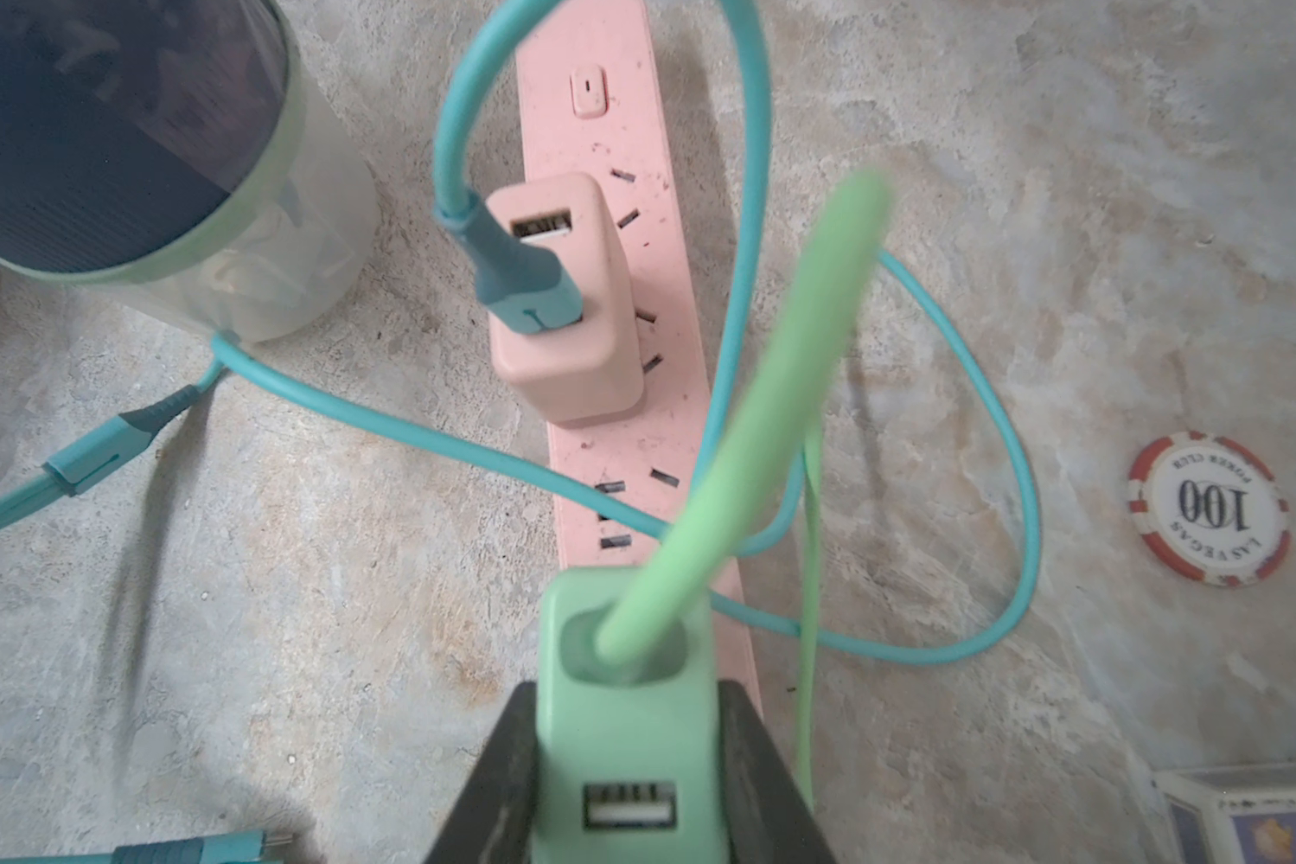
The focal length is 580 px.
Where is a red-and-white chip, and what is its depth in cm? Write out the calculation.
Position in the image: (1204, 502)
Edges: (1146, 542), (1272, 476)
Size in pixels = √((1272 - 1146)² + (542 - 476)²) = 142 px
Physical size ≈ 4.3 cm
Depth = focal length × physical size / size in pixels = 580 × 4.3 / 142 = 17.6 cm
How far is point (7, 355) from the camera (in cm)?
20.4
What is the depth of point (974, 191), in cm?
20.4
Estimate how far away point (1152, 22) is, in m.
0.219
